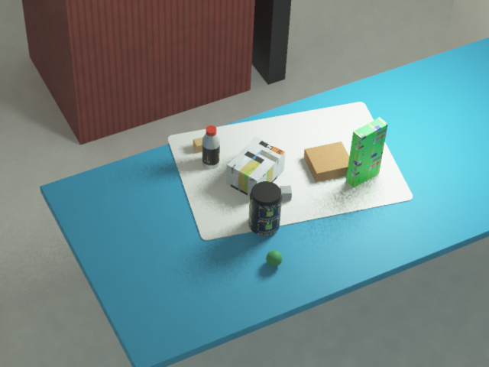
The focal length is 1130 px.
A gripper closing on the box seen at (327, 160) needs an opening of about 0.12 m.
